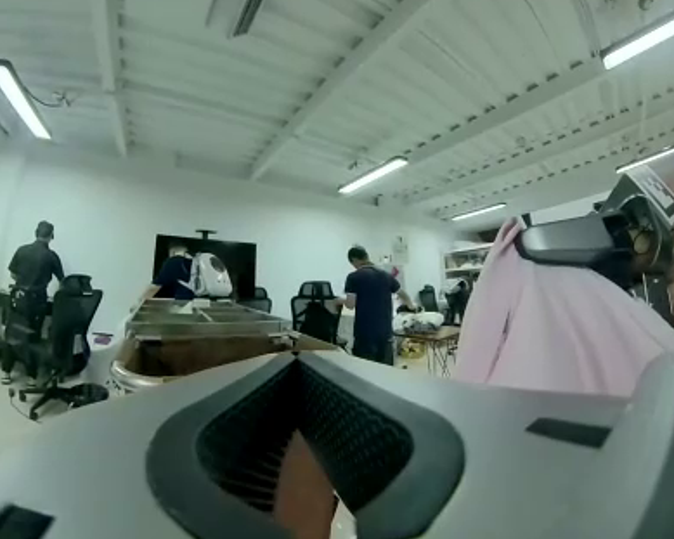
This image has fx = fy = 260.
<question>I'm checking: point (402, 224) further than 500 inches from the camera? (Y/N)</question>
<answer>N.</answer>
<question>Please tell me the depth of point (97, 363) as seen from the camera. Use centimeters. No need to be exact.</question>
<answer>That's 167 centimeters.</answer>
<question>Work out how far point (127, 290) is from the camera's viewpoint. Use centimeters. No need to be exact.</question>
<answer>About 264 centimeters.</answer>
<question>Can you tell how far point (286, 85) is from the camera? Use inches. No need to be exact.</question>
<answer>Roughly 78 inches.</answer>
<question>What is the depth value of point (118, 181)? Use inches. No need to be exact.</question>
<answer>The depth is 98 inches.</answer>
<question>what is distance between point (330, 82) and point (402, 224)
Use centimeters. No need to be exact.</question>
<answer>About 381 centimeters apart.</answer>
